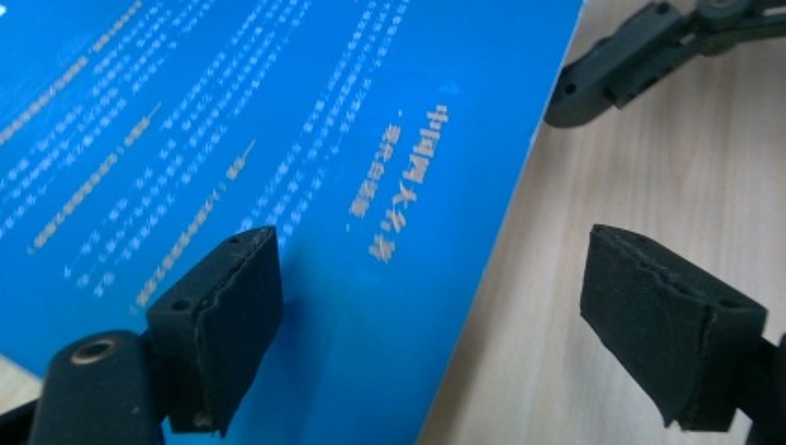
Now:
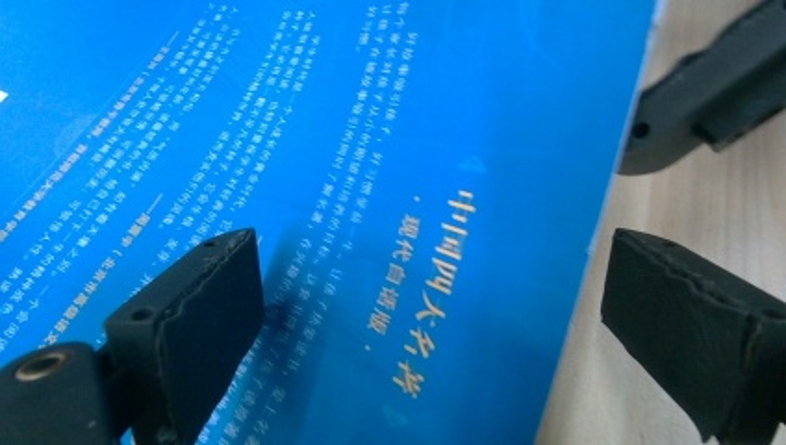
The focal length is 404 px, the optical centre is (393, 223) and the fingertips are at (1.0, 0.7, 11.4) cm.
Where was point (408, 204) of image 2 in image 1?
[392, 116]
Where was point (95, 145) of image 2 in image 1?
[96, 59]
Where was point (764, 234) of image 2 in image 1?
[662, 184]
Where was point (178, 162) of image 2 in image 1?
[176, 75]
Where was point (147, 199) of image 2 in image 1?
[147, 107]
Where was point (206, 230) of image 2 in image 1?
[203, 134]
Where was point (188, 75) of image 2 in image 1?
[186, 2]
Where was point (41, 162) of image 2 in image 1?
[44, 71]
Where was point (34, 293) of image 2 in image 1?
[41, 182]
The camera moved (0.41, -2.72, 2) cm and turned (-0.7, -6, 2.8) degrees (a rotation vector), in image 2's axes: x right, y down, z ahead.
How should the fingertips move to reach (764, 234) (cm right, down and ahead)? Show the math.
Same point in image 1: (662, 184)
Lens distortion: small
Without the rotation = (662, 184) rotated by (0.7, 6, -2.8) degrees = (726, 160)
Shift in y = 160 − 234 = -74 px
Pixels from centre = 160 − 223 = -63 px
Depth = (focal length × move down − pixels from centre × move ahead) / shift = (404 × (-2.72) − (-63) × 2) / (-74) = (-1098.88 − (-126)) / (-74) = -972.88 / (-74) = 13.1 cm
Right of the camera ≈ 12.2 cm
Down from the camera ≈ 0.4 cm
From the fingertips = (right, down, depth) − fingertips = (12.2, 0.4, 13.1) − (1.0, 0.7, 11.4) = (11.2, -0.3, 1.7) cm
Is that point where the fingertips would close? no
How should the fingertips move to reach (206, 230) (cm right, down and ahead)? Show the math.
Same point in image 1: (203, 134)
Lens distortion: small
Without the rotation = (203, 134) rotated by (0.7, 6, -2.8) degrees = (248, 141)
Shift in y = 141 − 230 = -89 px
Pixels from centre = 141 − 223 = -82 px
Depth = (focal length × move down − pixels from centre × move ahead) / shift = (404 × (-2.72) − (-82) × 2) / (-89) = (-1098.88 − (-164)) / (-89) = -934.88 / (-89) = 10.5 cm
Right of the camera = (x − centre x) × depth / focal length = (206 − 393) × 10.5 / 404 = -4.9 cm
Down from the camera = (y − centre y) × depth / focal length = (230 − 223) × 10.5 / 404 = 0.2 cm
From the fingertips = (right, down, depth) − fingertips = (-4.9, 0.2, 10.5) − (1.0, 0.7, 11.4) = (-5.9, -0.5, -0.9) cm
Is that point where the fingertips would close? no
